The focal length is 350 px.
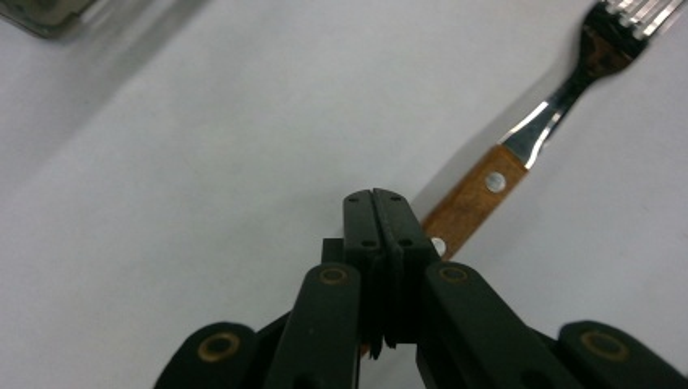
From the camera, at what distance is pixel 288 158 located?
116 mm

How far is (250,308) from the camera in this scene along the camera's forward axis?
11.4 centimetres

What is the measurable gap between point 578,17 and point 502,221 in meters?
0.08

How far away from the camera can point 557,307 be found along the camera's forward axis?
118 millimetres

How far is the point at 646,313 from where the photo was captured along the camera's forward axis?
0.393 ft

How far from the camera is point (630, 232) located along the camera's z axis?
0.12m

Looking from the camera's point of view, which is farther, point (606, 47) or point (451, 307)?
point (606, 47)

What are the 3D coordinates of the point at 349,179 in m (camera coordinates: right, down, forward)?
(0.002, -0.005, 0.116)

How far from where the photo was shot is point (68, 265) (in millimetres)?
112

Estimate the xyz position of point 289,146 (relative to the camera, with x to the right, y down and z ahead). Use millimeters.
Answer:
(-18, -16, 116)

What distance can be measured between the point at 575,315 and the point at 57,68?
190mm

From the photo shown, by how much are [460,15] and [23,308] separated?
171 mm

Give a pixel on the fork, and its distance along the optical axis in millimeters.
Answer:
(487, 182), 113 millimeters

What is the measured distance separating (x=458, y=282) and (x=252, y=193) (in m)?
0.07

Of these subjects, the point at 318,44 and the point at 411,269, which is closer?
the point at 411,269

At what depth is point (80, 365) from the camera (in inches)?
4.37

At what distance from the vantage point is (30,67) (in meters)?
0.11
